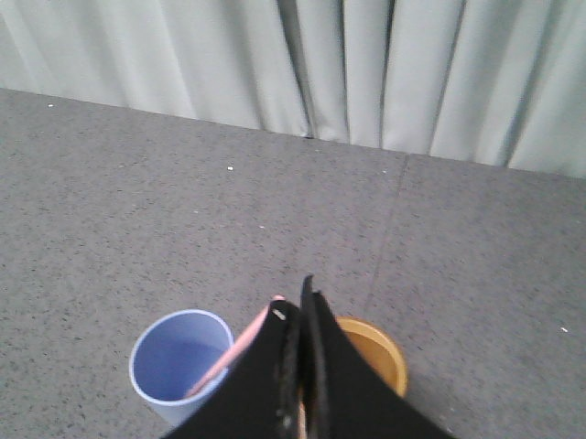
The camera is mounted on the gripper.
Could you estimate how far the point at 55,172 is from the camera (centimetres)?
About 67.7 centimetres.

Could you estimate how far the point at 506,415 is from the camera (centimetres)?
About 40.7 centimetres.

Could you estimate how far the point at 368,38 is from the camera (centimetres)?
About 57.2 centimetres.

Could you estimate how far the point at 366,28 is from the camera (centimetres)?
About 56.3 centimetres.

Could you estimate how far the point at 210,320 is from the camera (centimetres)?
About 37.0 centimetres.

